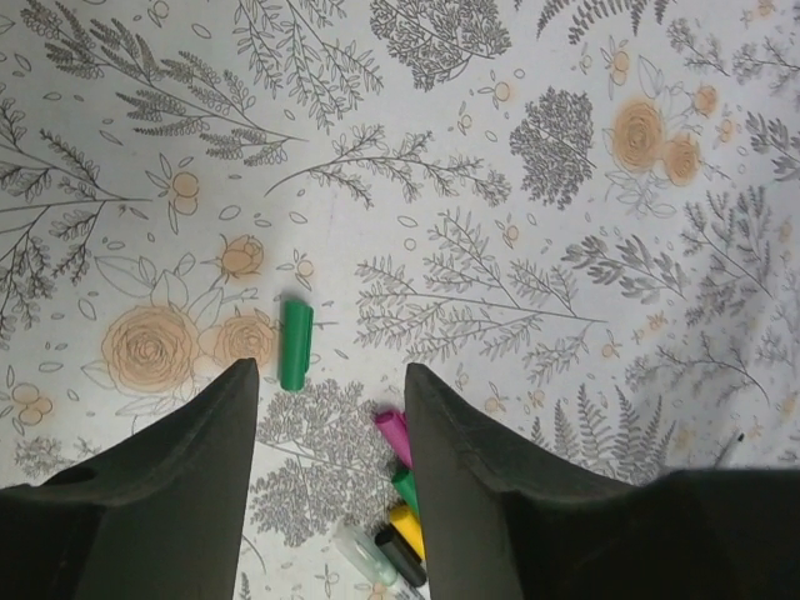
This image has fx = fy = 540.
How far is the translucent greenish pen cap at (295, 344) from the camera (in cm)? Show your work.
Actual size ≈ 4.2 cm
Endpoints: (293, 391), (298, 301)
Size in pixels = sqrt((298 - 293)^2 + (391 - 301)^2) = 90 px
Distance from the camera = focal length * actual size / size in pixels = 540 * 4.2 / 90 = 25.2 cm
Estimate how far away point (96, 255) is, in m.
0.216
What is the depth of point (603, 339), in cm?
32.8
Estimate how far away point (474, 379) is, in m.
0.298
